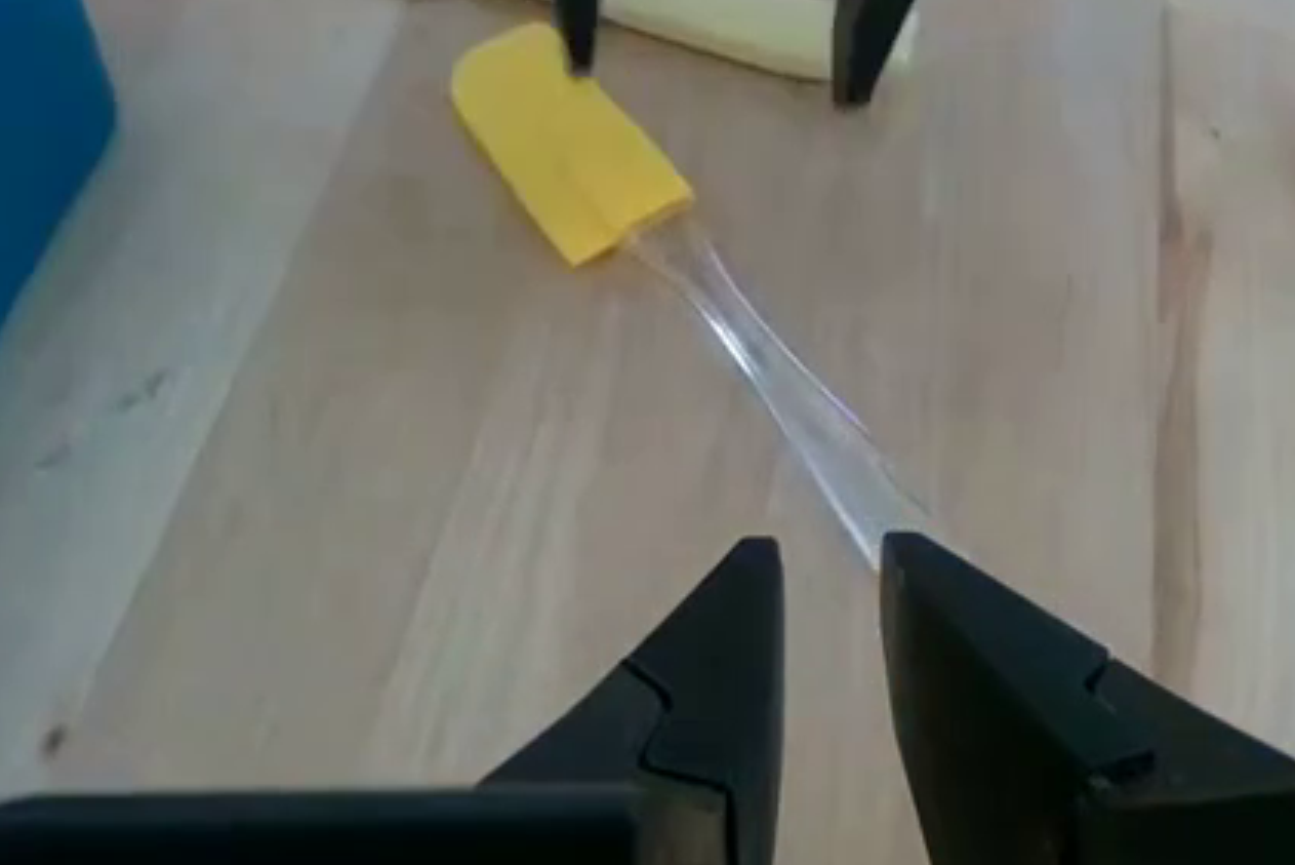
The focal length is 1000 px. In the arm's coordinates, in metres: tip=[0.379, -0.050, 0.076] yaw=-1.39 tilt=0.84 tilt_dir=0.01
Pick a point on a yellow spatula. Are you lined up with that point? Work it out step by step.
Yellow spatula: at (595, 183)
Going straight down, the gripper lands at: (708, 701)
Error right in the image ~ -0.027 m
Error up in the image ~ 0.107 m
Image right, in the arm's axes = (cos(yaw), sin(yaw)) = (cos(-1.39), sin(-1.39)) = (0.180, -0.984)
Image up, in the arm's axes = (-sin(yaw), cos(yaw)) = (0.984, 0.180)
Move = error right * image right + error up * image up = -0.027 * (0.180, -0.984) + 0.107 * (0.984, 0.180) = (0.100, 0.046) m
New position = tip + move = (0.379, -0.050) + (0.100, 0.046) = (0.479, -0.004) m
Length of the move = sqrt(0.100**2 + 0.046**2) = 0.110 m
Lined up (within 0.02 m)? 0.110 >= 0.02, so no
